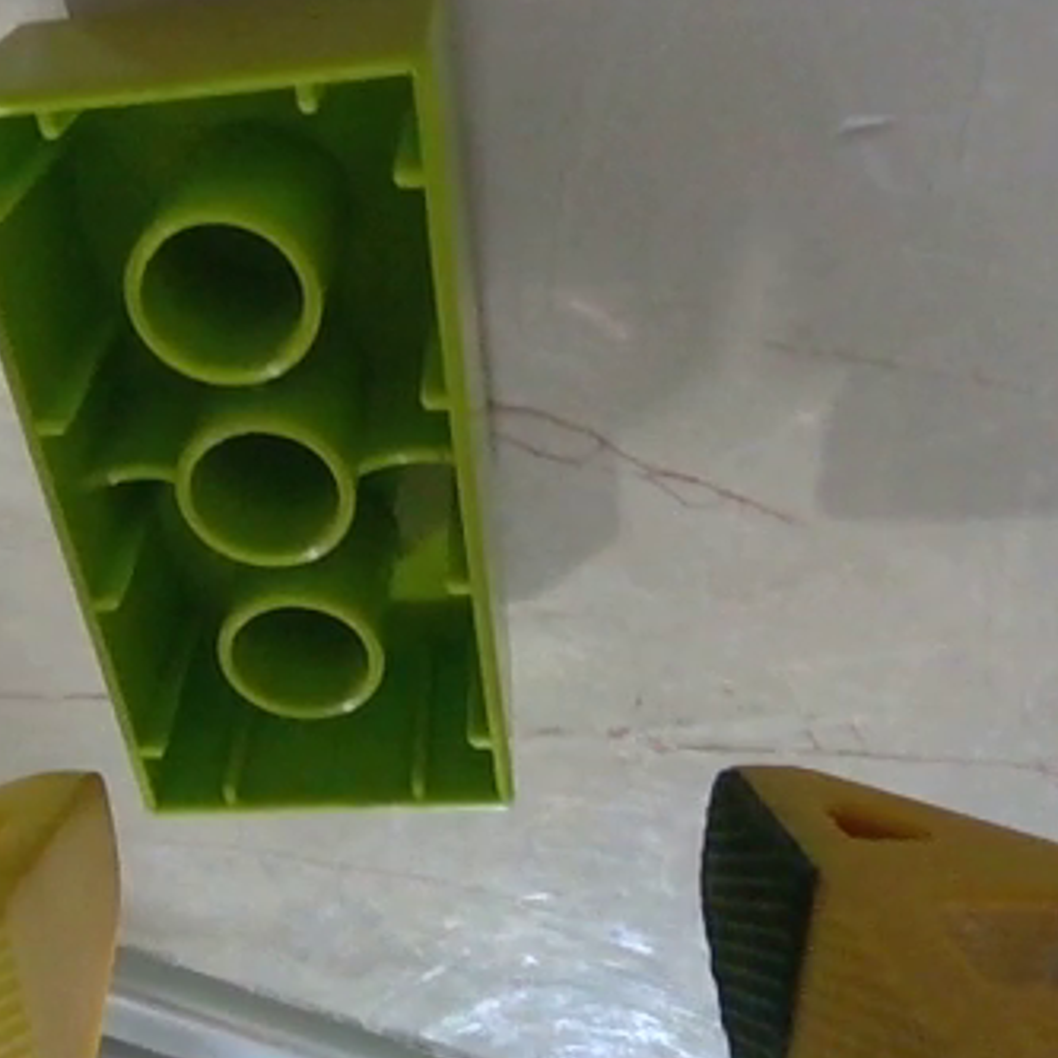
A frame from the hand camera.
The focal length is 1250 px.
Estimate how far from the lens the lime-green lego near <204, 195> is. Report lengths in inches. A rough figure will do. Around 3 in
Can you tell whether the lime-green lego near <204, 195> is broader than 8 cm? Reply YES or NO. NO
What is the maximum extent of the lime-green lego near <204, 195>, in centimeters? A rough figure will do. Around 7 cm
